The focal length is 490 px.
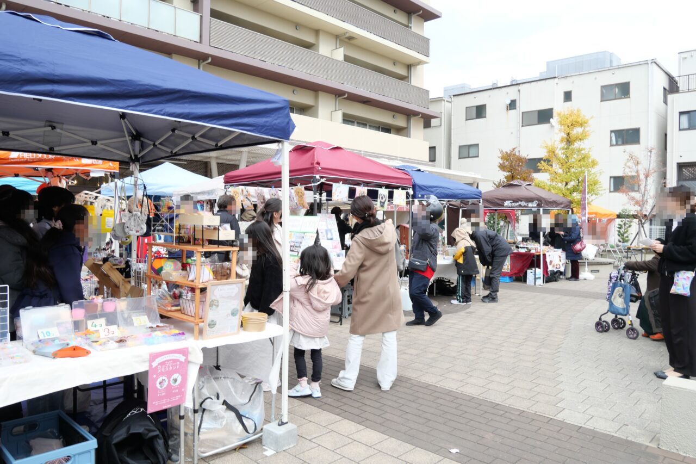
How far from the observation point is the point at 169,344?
3.33 m

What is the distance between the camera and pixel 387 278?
502 centimetres

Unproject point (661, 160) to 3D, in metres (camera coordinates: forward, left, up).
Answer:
(29.94, -19.29, 4.38)

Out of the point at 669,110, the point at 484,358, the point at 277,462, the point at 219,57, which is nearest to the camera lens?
the point at 277,462

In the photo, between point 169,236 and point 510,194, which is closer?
point 169,236

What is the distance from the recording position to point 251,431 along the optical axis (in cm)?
374

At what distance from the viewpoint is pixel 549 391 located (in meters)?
5.11

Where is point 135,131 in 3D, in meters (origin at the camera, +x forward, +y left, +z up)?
(4.96, 2.17, 1.03)

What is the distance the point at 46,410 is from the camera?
3740mm

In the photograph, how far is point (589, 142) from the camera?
31.0 metres

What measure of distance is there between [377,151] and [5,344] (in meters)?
20.4

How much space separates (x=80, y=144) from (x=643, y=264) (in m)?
7.32

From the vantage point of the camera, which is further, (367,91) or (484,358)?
(367,91)

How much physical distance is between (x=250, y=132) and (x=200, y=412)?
2.08 m

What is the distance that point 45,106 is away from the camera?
3.98 meters

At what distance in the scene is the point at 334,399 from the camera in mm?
4809

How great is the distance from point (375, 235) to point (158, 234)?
80.0 inches

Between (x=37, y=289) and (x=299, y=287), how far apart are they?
210 centimetres

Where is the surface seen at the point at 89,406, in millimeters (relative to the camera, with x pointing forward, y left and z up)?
(4336, 2304, -1550)

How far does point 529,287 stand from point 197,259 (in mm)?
11569

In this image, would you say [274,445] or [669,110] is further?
[669,110]

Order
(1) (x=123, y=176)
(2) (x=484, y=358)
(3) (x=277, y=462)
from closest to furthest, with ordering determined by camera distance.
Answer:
(3) (x=277, y=462), (2) (x=484, y=358), (1) (x=123, y=176)

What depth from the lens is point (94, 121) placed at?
4.54 metres
